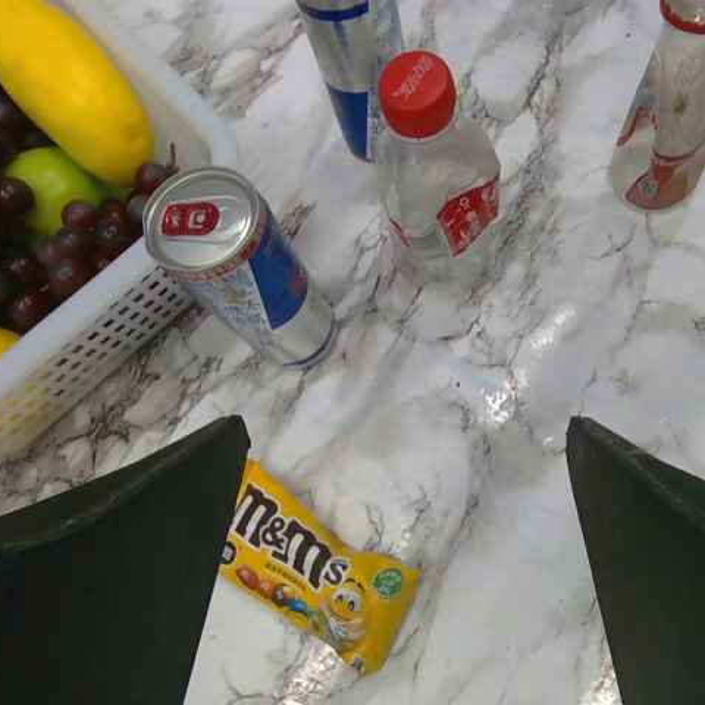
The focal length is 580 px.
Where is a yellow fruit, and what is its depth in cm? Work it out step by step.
Position in the image: (53, 69)
Opposite edges: (31, 118), (101, 48)
Span in pixels = sqrt((101 - 31)**2 + (118 - 48)**2) = 99 px
Actual span ~ 5.6 cm
Distance from the camera = focal length * actual span / span in pixels = 580 * 5.6 / 99 = 32.8 cm
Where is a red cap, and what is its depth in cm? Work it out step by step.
Position in the image: (416, 81)
Opposite edges: (379, 94), (456, 94)
Span in pixels = 456 - 379 = 77 px
Actual span ~ 3.0 cm
Distance from the camera = focal length * actual span / span in pixels = 580 * 3.0 / 77 = 22.6 cm
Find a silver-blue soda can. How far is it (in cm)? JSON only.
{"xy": [354, 35], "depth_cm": 29.9}
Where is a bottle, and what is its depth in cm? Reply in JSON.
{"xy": [677, 116], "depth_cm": 28.8}
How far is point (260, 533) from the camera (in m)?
0.30
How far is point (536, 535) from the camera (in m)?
0.31
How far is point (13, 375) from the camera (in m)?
0.26
